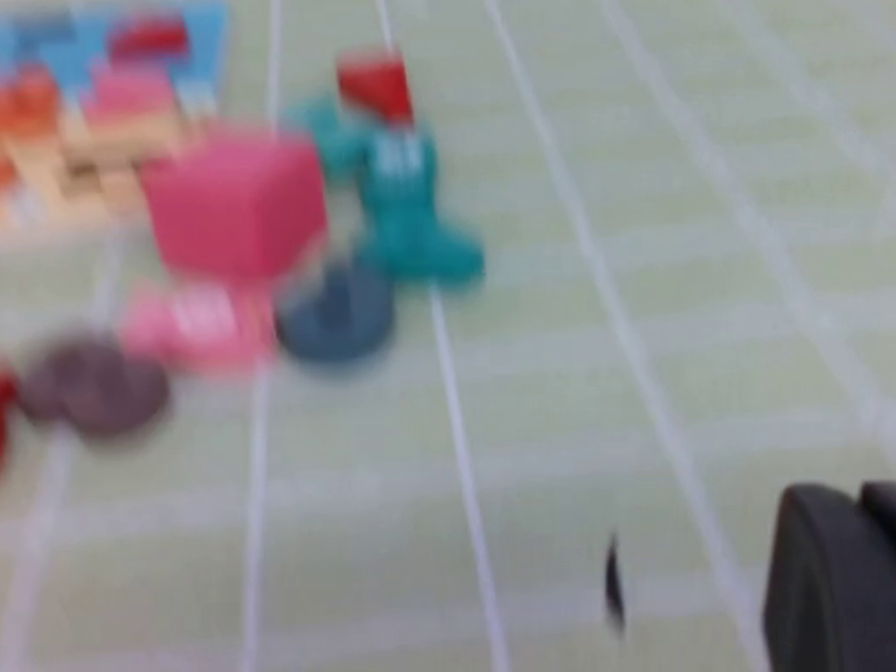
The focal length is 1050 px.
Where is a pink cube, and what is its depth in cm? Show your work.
Location: (235, 204)
Edges: (154, 228), (323, 188)
Apparent size = sqrt((323 - 154)**2 + (228 - 188)**2) = 174 px
Real size ~ 5.2 cm
Distance = focal length * real size / apparent size = 1050 * 5.2 / 174 = 31.4 cm
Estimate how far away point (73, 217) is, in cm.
34.9
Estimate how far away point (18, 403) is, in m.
0.281
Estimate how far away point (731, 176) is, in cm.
35.5
